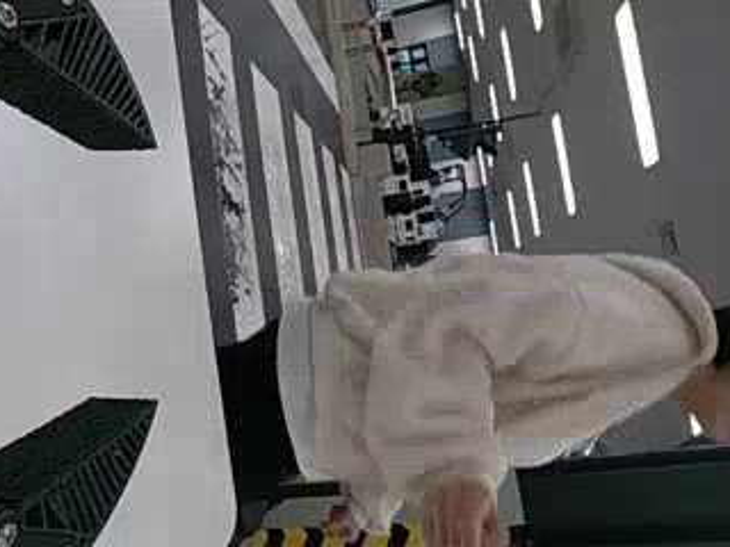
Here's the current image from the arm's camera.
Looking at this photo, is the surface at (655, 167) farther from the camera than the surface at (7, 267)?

Yes.

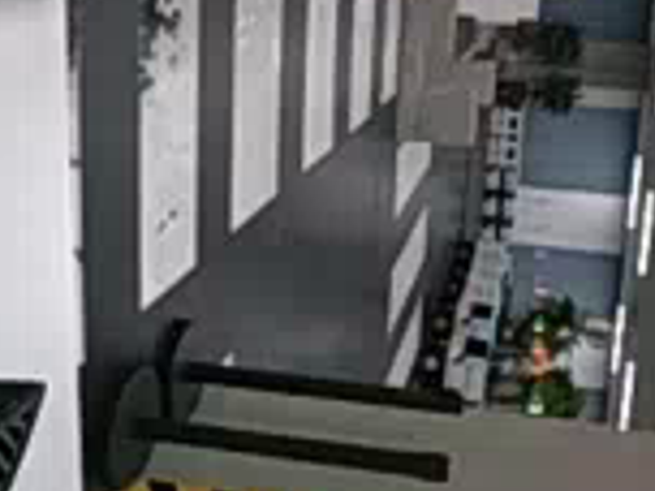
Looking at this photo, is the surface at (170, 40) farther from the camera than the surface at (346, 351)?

No.

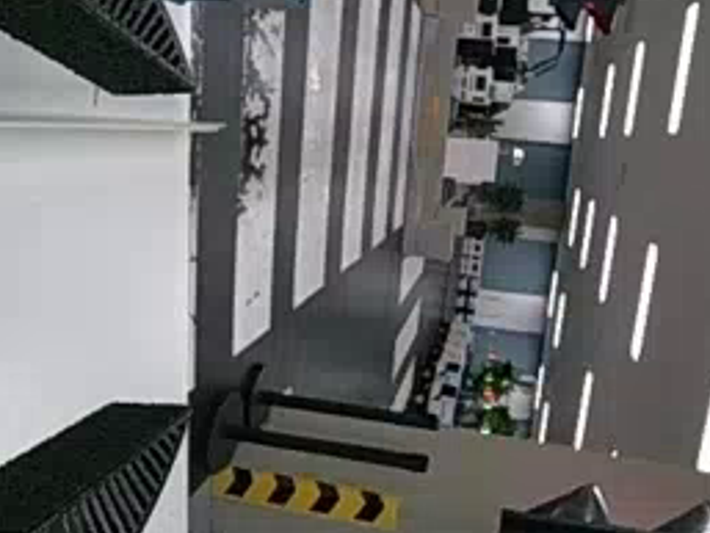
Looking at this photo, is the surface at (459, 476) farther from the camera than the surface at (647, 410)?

No.

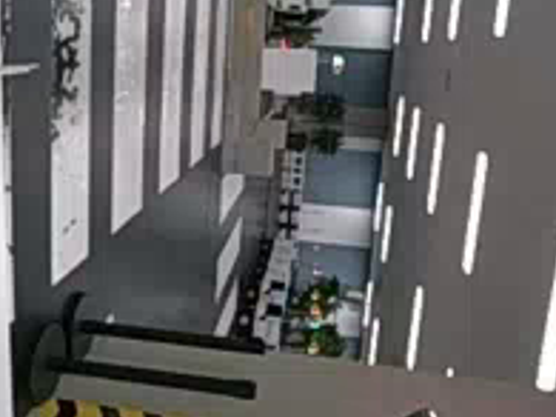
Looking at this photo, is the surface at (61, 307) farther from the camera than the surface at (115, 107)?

No.

